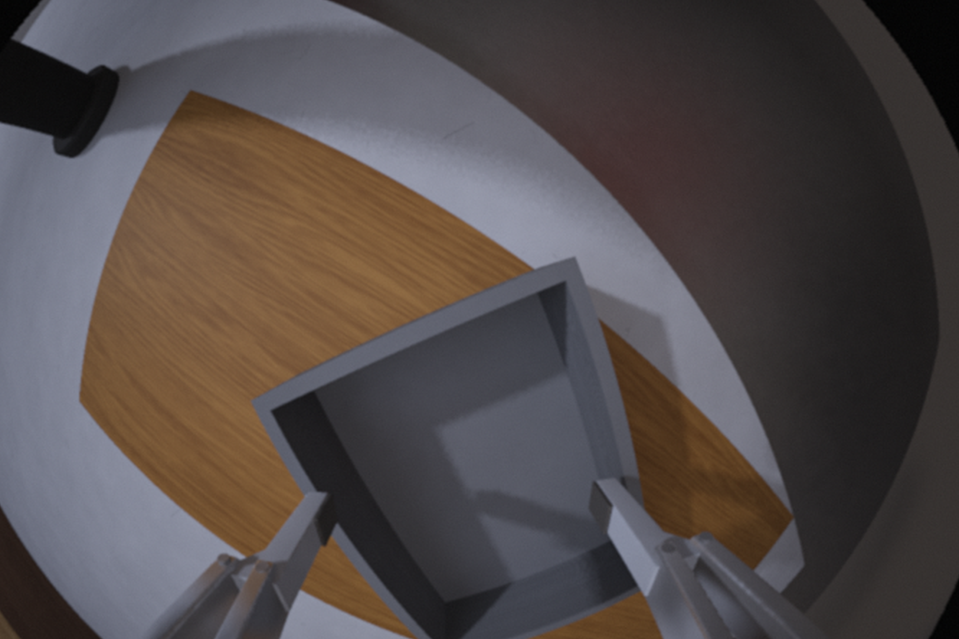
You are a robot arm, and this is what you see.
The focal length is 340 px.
Q1. How far off is the tray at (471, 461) from the hand's fingertips? A rough figure will do.
A1. 5 cm

Q2. For alignment with the spot at (511, 340), would you move the gripper left or right?
A2. right

Q3. my fingertips and the spot at (138, 174), less than 20 cm apart? (yes/no)
A3. no

Q4. How far forward of the tool tip is the spot at (511, 340), along the tool axis? A rough figure will do.
A4. 5 cm

Q5. how far till the fingertips are even with the spot at (605, 294)
A rough figure will do.
A5. 6 cm

Q6. Operator question: is the spot at (605, 294) on the right of the gripper? (yes/no)
A6. yes

